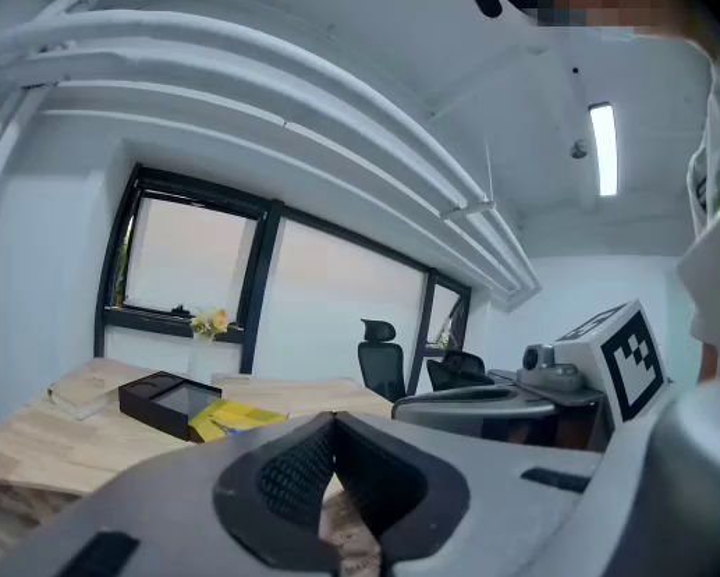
Taking depth into account, the spot at (191, 257) and the spot at (421, 162) are 152.4 cm apart.
Going straight from the spot at (379, 422) to the spot at (366, 340) covers 133.2 cm.
From where the picture was taken, the spot at (191, 257) is about 110.5 cm away.
In camera coordinates, the spot at (315, 247) has a depth of 154.4 cm.
